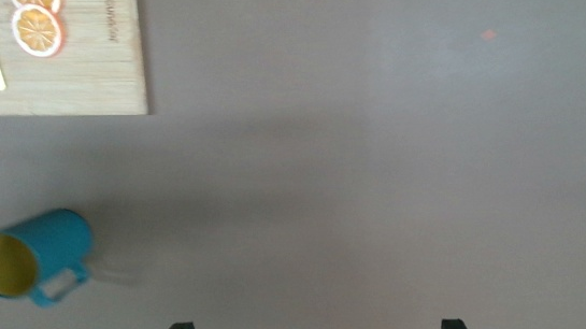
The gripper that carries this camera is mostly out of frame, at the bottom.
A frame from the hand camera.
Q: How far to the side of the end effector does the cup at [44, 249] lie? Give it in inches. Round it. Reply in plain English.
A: I need to move sideways to line up with the cup at [44, 249], and the move is 13 in left.
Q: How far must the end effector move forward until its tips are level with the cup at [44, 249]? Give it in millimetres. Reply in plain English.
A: For the fingertips to be even with the cup at [44, 249], the arm must advance 295 mm.
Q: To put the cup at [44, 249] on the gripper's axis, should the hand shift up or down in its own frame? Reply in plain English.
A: In the gripper's frame, the vertical direction toward the cup at [44, 249] is down.
